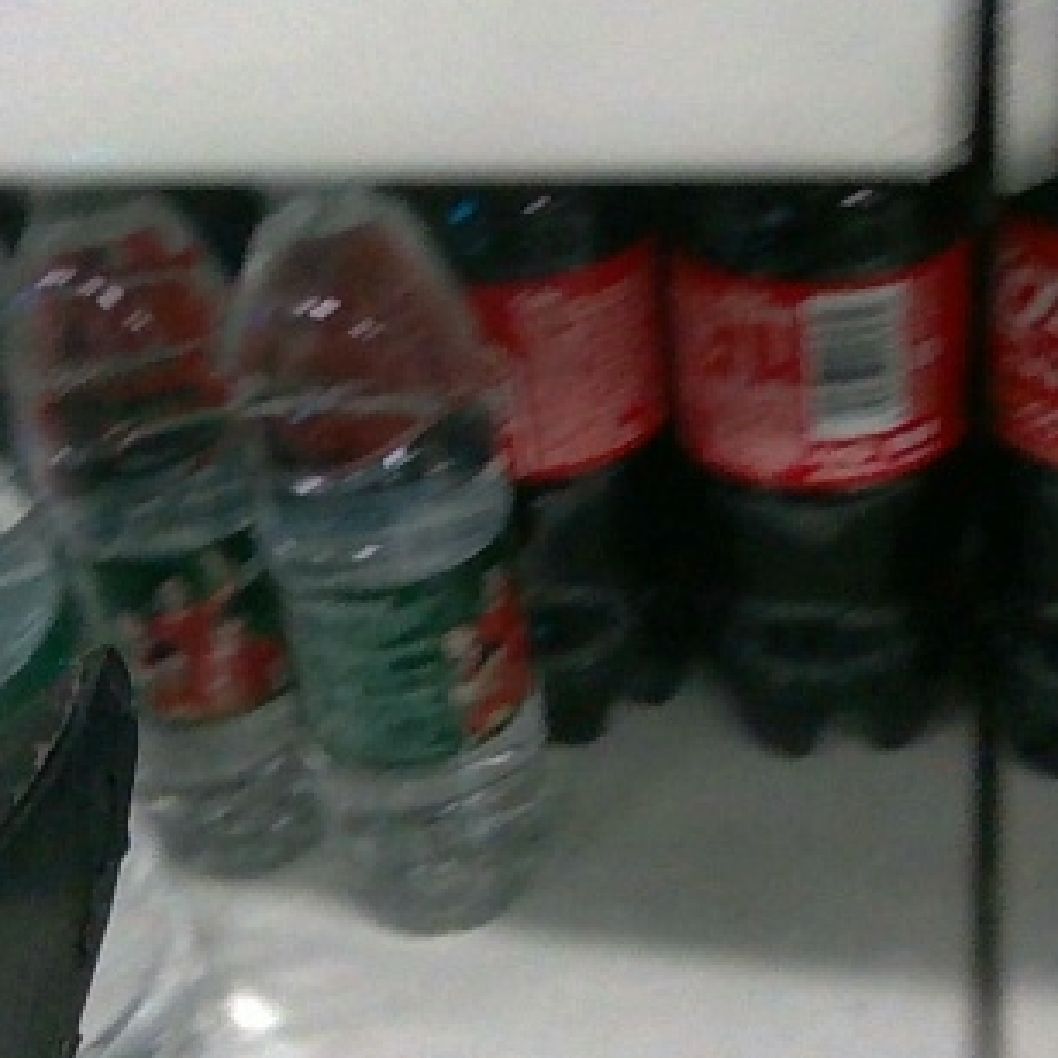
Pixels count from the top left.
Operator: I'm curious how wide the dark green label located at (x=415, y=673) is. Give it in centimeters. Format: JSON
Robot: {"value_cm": 5.5}
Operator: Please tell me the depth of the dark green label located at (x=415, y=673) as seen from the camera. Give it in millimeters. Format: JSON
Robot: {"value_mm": 320}
